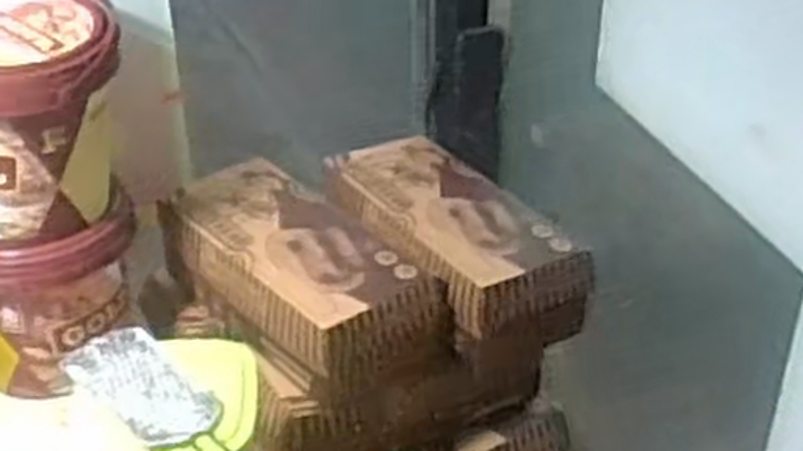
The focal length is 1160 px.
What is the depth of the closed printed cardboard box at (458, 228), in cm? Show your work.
Endpoints: (334, 157), (579, 331)
Actual size ≈ 21.9 cm
Size in the image = √((579 - 334)² + (331 - 157)²) = 301 px
Depth = focal length × actual size / size in the image = 1160 × 21.9 / 301 = 84.4 cm
